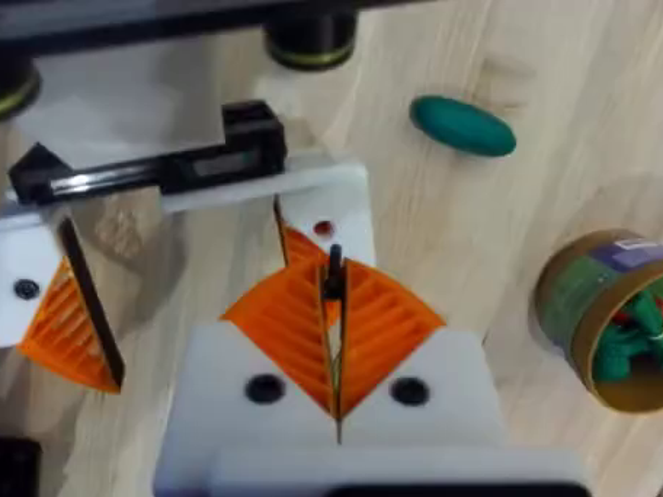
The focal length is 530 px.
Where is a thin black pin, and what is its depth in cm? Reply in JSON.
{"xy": [333, 262], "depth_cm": 19.0}
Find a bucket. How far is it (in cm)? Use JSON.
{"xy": [579, 297], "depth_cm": 43.5}
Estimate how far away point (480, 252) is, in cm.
47.2
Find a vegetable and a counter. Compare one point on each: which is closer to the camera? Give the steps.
Vegetable: at (464, 124), depth: about 39.6 cm
Counter: at (502, 218), depth: about 46.4 cm
Depths: 39.6 < 46.4
Closer to the camera: vegetable
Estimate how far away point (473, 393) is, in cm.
14.0
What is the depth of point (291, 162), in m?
0.226
